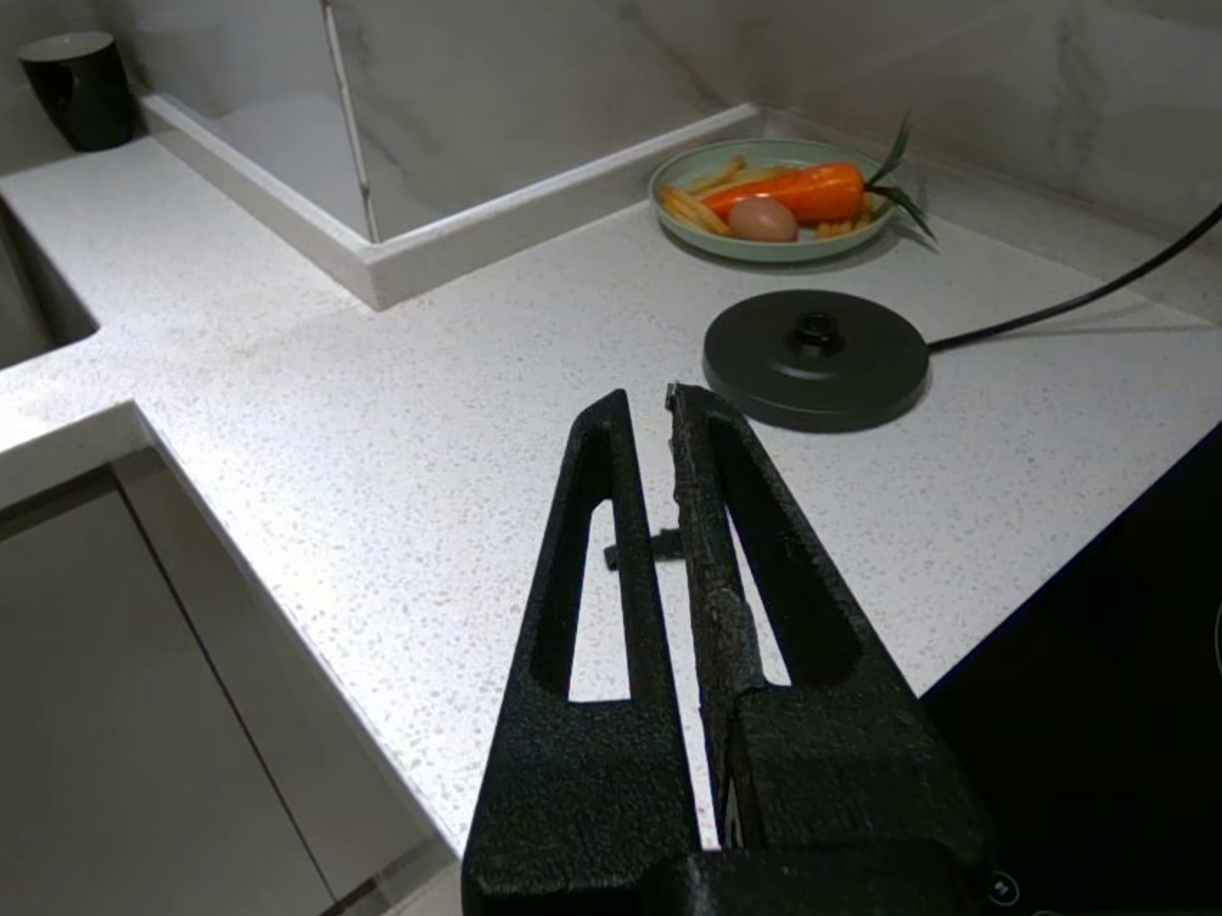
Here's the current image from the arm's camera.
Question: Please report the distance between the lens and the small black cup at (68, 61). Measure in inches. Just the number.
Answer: 35.3

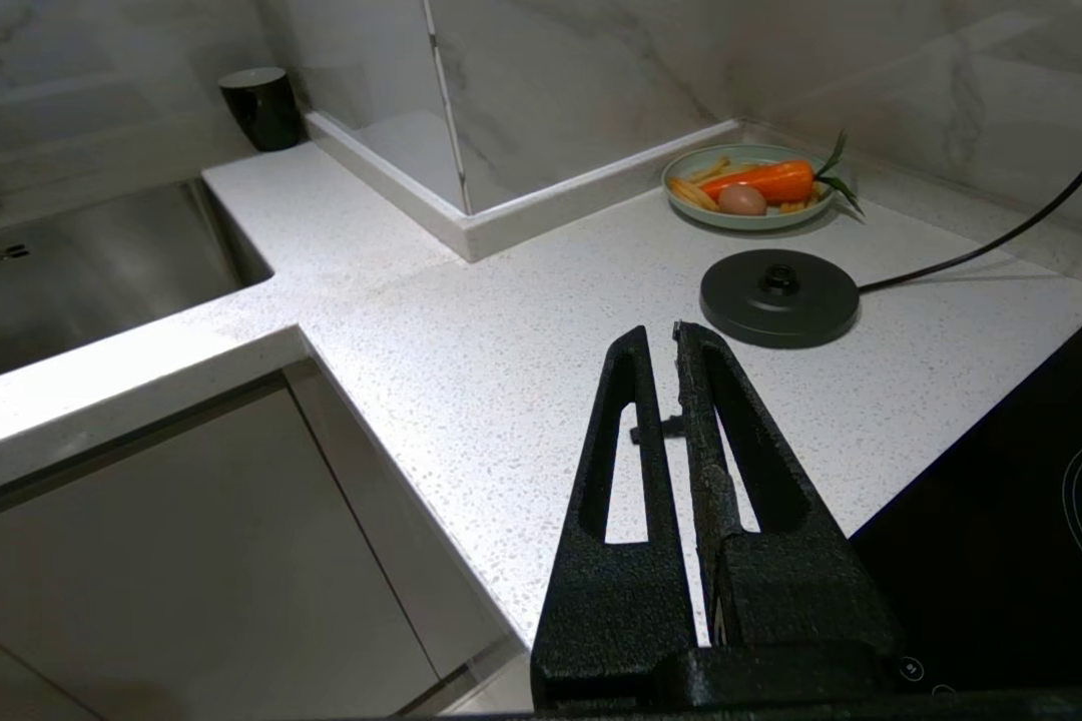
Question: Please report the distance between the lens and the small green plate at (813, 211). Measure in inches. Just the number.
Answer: 26.7

